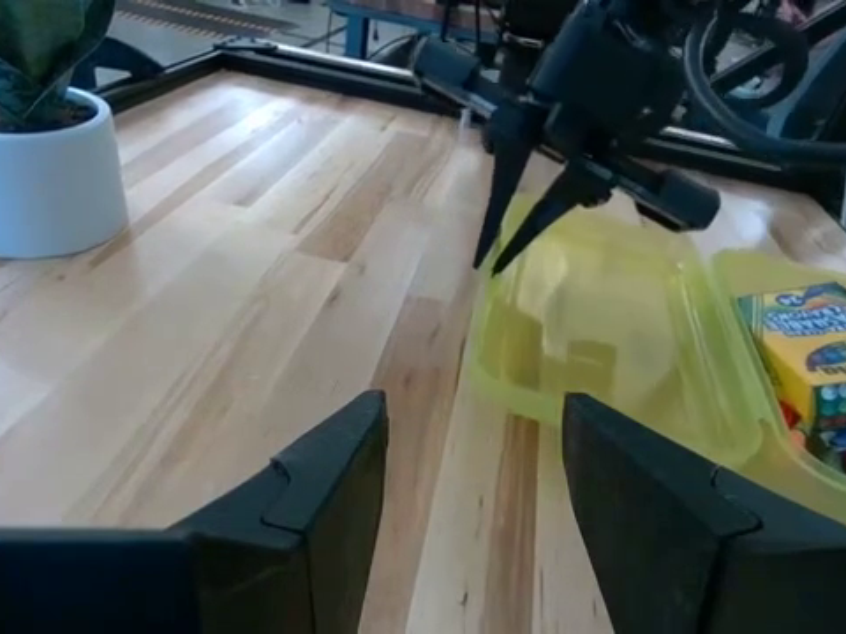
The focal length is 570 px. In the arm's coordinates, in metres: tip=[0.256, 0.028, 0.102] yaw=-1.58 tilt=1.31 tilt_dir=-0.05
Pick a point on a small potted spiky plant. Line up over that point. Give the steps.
Small potted spiky plant: pixel (11, 131)
Going straight down, the gripper lands: below the image
Offset right in the image ≈ -0.233 m
Offset up in the image ≈ 0.230 m
Image right, in the arm's axes = (cos(yaw), sin(yaw)) = (cos(-1.58), sin(-1.58)) = (-0.009, -1.000)
Image up, in the arm's axes = (-sin(yaw), cos(yaw)) = (1.000, -0.009)
Move = offset right * image right + offset up * image up = -0.233 * (-0.009, -1.000) + 0.230 * (1.000, -0.009) = (0.232, 0.231) m
Target = tip + move = (0.256, 0.028) + (0.232, 0.231) = (0.488, 0.259) m
Length of the move = sqrt(0.232^2 + 0.231^2) = 0.327 m
Lined up before moving (within 0.02 m)? 0.327 >= 0.02, so no
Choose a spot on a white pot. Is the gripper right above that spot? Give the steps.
White pot: pixel (27, 187)
Going straight down, the gripper lands: below the image
Offset right in the image ≈ -0.222 m
Offset up in the image ≈ 0.214 m
Image right, in the arm's axes = (cos(yaw), sin(yaw)) = (cos(-1.58), sin(-1.58)) = (-0.009, -1.000)
Image up, in the arm's axes = (-sin(yaw), cos(yaw)) = (1.000, -0.009)
Move = offset right * image right + offset up * image up = -0.222 * (-0.009, -1.000) + 0.214 * (1.000, -0.009) = (0.216, 0.220) m
Target = tip + move = (0.256, 0.028) + (0.216, 0.220) = (0.472, 0.248) m
Length of the move = sqrt(0.216^2 + 0.220^2) = 0.308 m
Lined up (within 0.02 m)? 0.308 >= 0.02, so no
